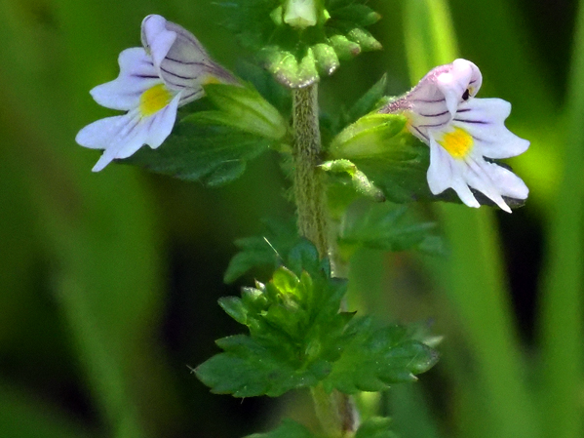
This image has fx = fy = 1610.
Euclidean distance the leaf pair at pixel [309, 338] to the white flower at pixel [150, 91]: 19 mm
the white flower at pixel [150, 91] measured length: 11 mm
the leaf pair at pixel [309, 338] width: 9 mm
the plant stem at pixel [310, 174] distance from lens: 103 mm
